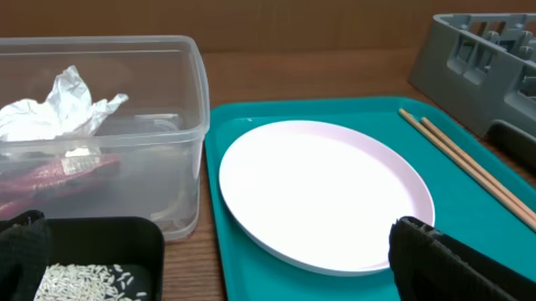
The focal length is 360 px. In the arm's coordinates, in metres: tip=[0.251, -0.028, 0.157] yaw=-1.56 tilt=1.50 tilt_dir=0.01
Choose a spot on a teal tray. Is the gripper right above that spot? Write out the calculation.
Teal tray: pixel (473, 219)
Where the gripper would land: below the image
Error right in the image ≈ 0.237 m
Error up in the image ≈ 0.158 m
Image right, in the arm's axes = (cos(yaw), sin(yaw)) = (cos(-1.56), sin(-1.56)) = (0.011, -1.000)
Image up, in the arm's axes = (-sin(yaw), cos(yaw)) = (1.000, 0.011)
Move = error right × image right + error up × image up = 0.237 × (0.011, -1.000) + 0.158 × (1.000, 0.011) = (0.161, -0.235) m
New position = tip + move = (0.251, -0.028) + (0.161, -0.235) = (0.412, -0.263) m
Length of the move = √(0.161² + (-0.235)²) = 0.285 m
Lined up (within 0.02 m)? 0.285 ≥ 0.02, so no
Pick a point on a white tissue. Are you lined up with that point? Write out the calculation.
White tissue: pixel (65, 118)
Where the gripper would land: below the image
Error right in the image ≈ -0.146 m
Error up in the image ≈ 0.224 m
Image right, in the arm's axes = (cos(yaw), sin(yaw)) = (cos(-1.56), sin(-1.56)) = (0.011, -1.000)
Image up, in the arm's axes = (-sin(yaw), cos(yaw)) = (1.000, 0.011)
Move = error right × image right + error up × image up = -0.146 × (0.011, -1.000) + 0.224 × (1.000, 0.011) = (0.222, 0.148) m
New position = tip + move = (0.251, -0.028) + (0.222, 0.148) = (0.473, 0.120) m
Length of the move = √(0.222² + 0.148²) = 0.267 m
Lined up (within 0.02 m)? 0.267 ≥ 0.02, so no
